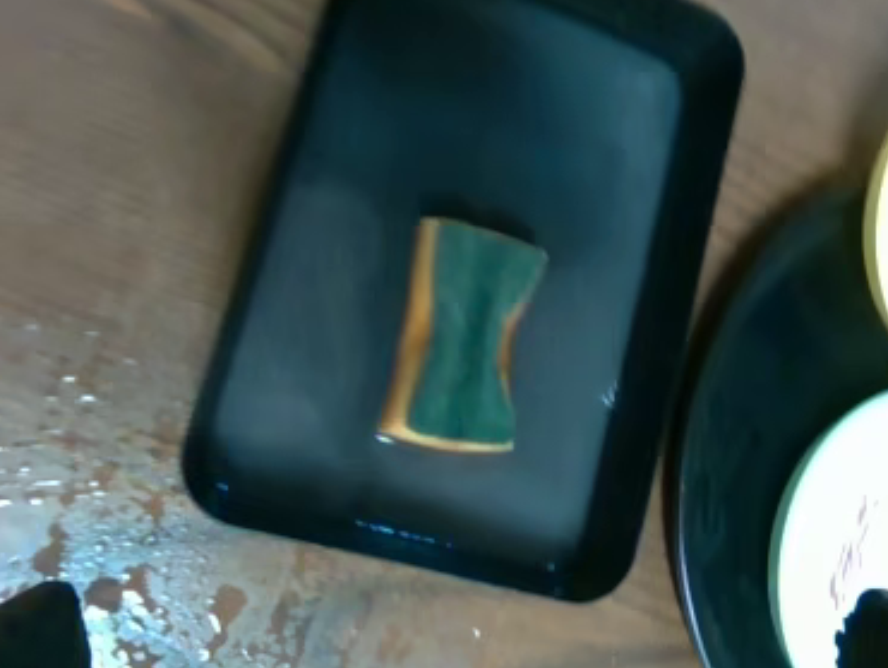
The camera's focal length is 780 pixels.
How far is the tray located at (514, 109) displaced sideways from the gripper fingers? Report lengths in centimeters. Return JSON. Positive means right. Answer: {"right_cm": 2.3}
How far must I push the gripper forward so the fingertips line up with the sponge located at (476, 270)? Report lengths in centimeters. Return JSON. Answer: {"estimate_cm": 23.1}
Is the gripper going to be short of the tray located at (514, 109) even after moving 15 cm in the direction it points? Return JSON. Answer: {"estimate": true}
